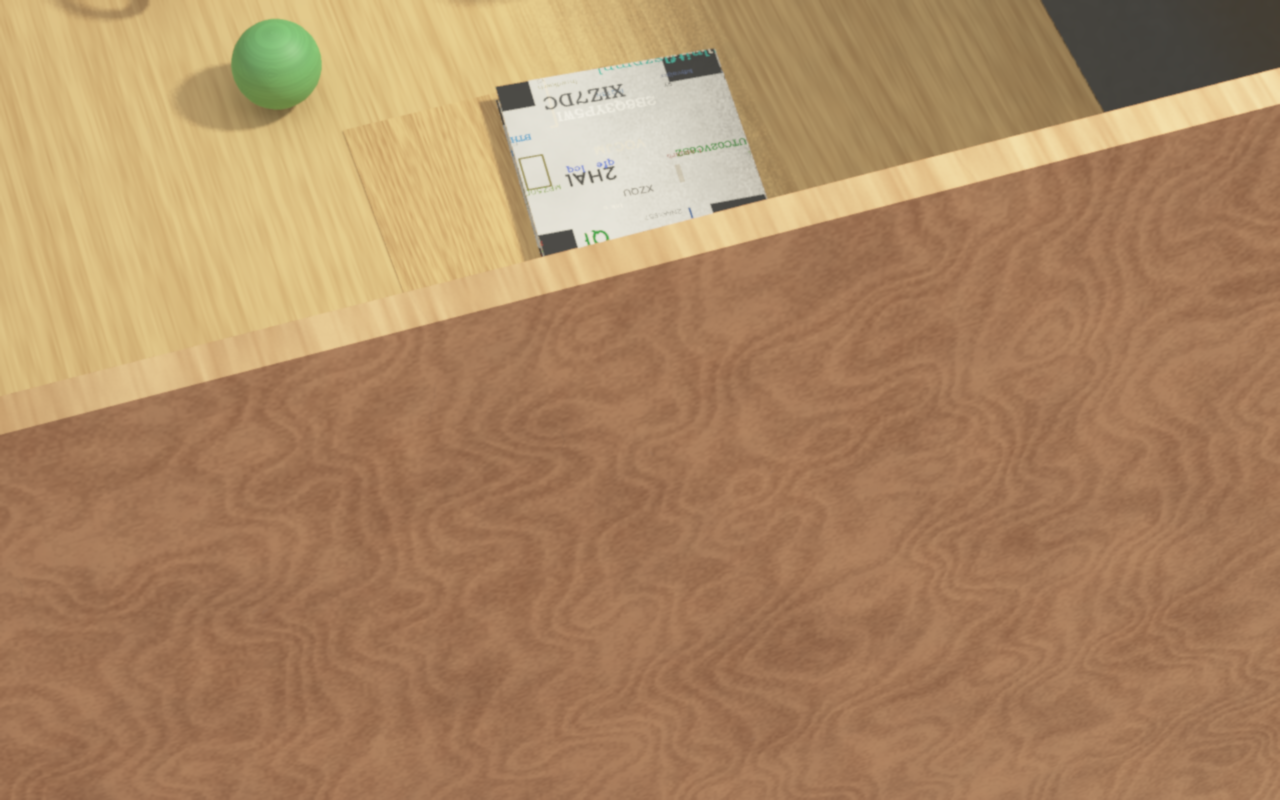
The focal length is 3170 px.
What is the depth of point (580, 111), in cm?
219.3
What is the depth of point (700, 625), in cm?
164.6
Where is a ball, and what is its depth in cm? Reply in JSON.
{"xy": [276, 64], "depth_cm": 216.5}
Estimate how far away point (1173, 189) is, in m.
1.479
